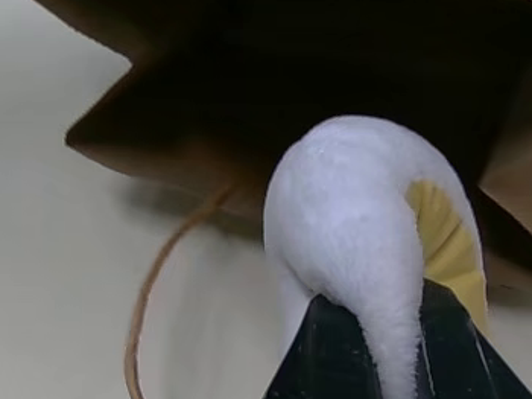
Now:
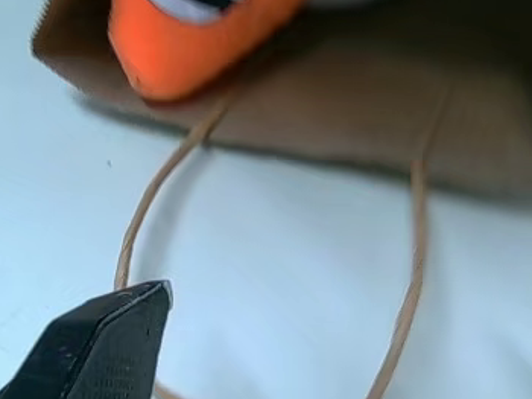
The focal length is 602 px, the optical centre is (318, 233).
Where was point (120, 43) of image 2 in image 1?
moved
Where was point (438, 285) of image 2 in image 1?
hidden
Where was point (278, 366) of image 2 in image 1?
out of view
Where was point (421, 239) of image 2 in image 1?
hidden
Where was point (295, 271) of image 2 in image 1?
hidden
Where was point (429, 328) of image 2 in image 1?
out of view
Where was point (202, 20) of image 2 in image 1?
moved
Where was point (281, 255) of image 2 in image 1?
hidden
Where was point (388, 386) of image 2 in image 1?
out of view
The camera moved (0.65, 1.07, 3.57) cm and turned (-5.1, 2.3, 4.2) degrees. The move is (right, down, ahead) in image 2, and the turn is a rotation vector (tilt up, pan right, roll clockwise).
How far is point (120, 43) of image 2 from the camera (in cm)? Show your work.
Match in image 1: it moved, so can't triangulate
Depth ≈ 18.9 cm
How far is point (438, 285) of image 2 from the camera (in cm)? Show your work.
Match in image 1: hidden, so can't triangulate
Depth ≈ 17.2 cm
